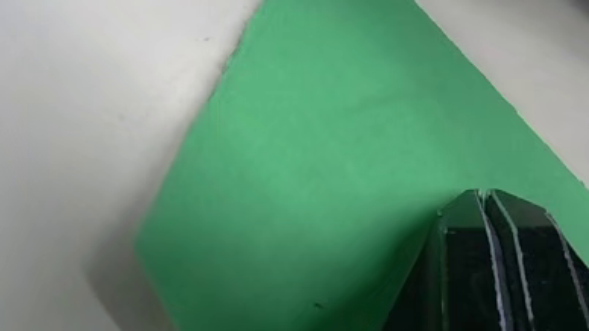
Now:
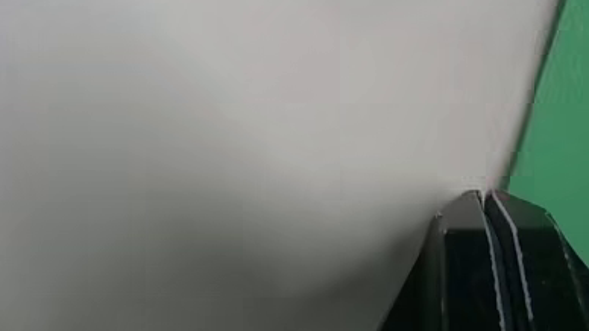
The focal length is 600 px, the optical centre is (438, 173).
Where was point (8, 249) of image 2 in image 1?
out of view
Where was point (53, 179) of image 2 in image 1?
out of view
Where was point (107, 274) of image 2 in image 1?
out of view
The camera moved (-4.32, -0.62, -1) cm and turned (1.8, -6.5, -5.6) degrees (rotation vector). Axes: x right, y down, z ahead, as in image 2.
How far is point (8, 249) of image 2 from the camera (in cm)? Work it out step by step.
In image 1: out of view, so can't triangulate
Depth by eye ~ 8.4 cm
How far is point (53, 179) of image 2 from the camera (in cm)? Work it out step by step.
In image 1: out of view, so can't triangulate
Depth by eye ~ 9.0 cm
